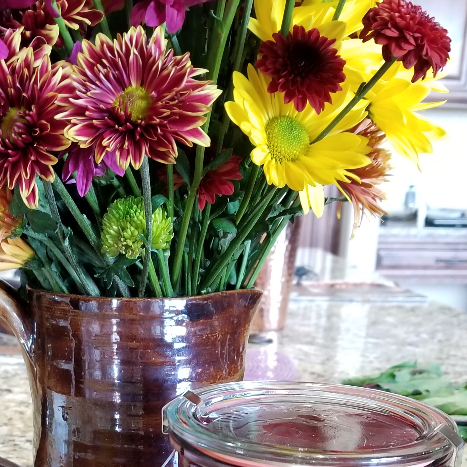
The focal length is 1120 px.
Tell me: the pink chrysanthemum near x=8, y=123 or the brown ceramic pitcher, which is nearer the camera?
Answer:
The pink chrysanthemum
Compute the depth of point x=86, y=124 in camera coordinates.
Answer:
About 41.2 cm
Camera-to-point x=118, y=223 range?
Answer:
About 44.5 cm
how far apart the brown ceramic pitcher near x=87, y=391 and the pink chrysanthemum near x=8, y=123
Answer:
About 13.1 cm
Where along the depth axis is point x=337, y=113, counting from the camera?
Answer:
About 45.4 cm
Need depth of point x=115, y=225 from the camera.
Answer:
About 44.6 cm
